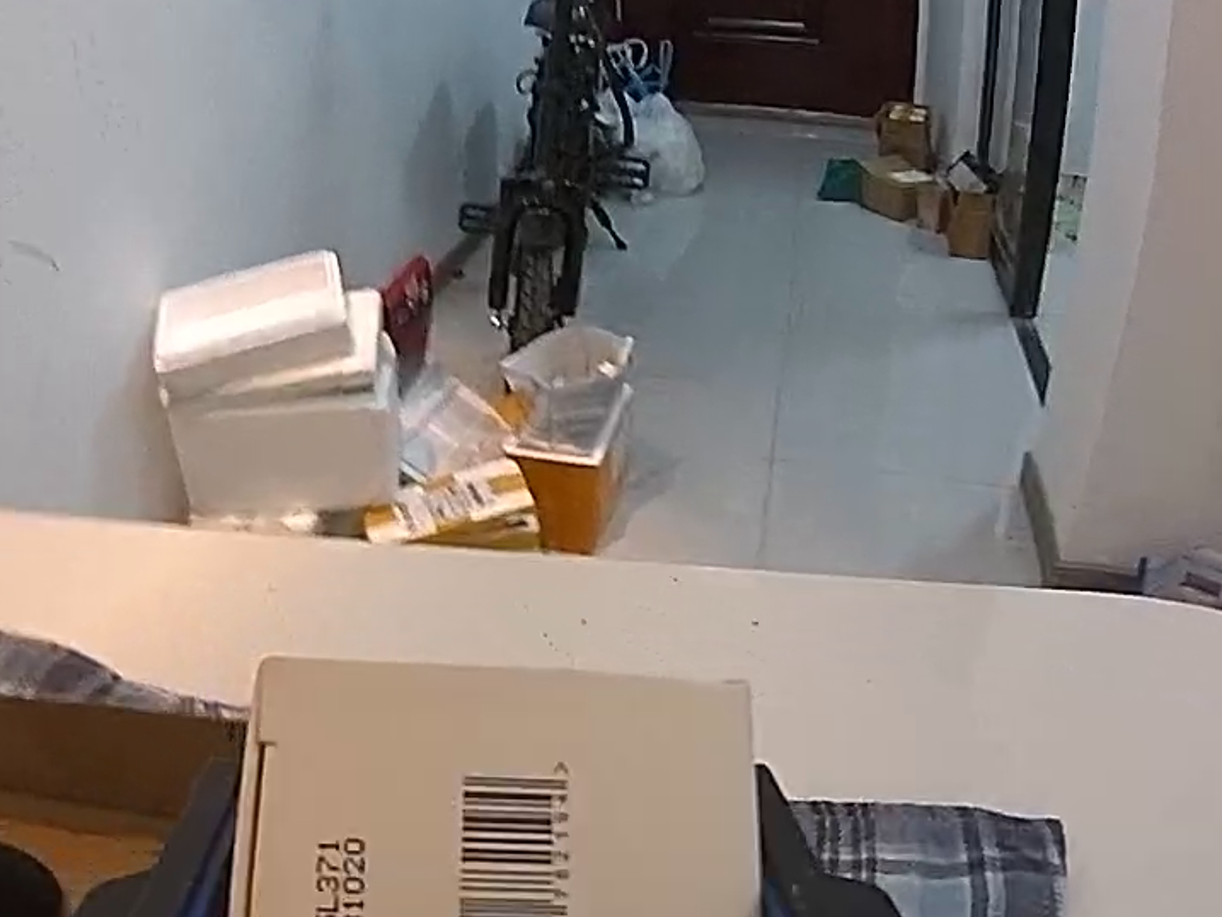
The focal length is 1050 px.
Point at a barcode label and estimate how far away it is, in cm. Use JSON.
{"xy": [512, 820], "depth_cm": 9.6}
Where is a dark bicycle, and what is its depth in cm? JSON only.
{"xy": [541, 220], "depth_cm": 175.9}
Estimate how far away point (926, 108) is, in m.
2.871
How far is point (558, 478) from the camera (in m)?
1.490
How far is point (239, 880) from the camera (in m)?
0.092
